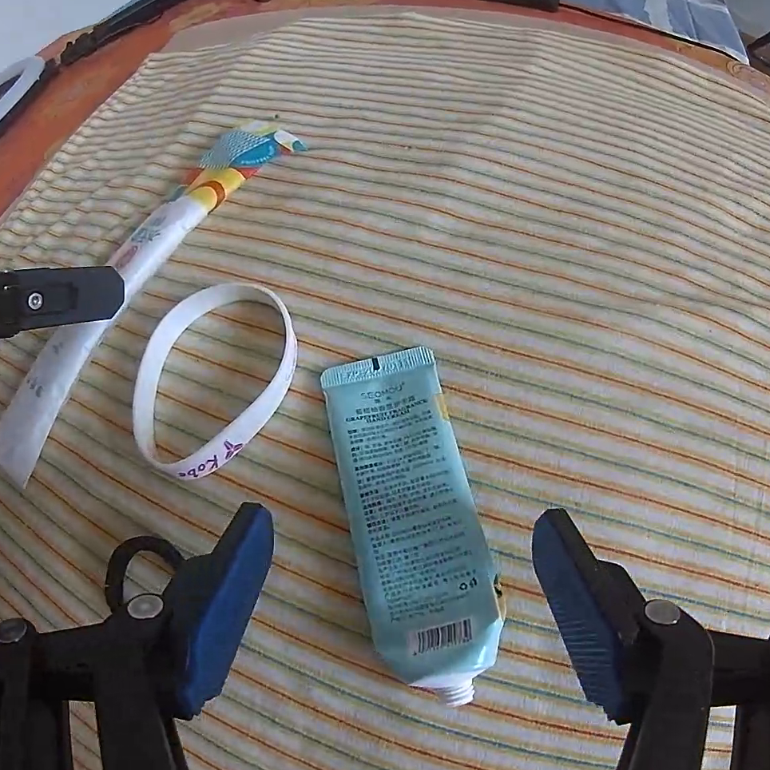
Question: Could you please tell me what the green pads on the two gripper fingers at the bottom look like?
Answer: The pads are actually blue, and ridged.

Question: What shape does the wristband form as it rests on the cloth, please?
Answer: A rounded loop.

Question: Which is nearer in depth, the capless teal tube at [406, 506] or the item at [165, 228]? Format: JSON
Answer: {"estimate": "capless teal tube"}

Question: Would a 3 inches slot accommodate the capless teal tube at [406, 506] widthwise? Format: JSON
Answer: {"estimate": true}

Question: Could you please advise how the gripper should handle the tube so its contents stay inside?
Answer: Grip it gently, without squeezing.

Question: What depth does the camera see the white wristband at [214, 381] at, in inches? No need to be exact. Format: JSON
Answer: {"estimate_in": 7}

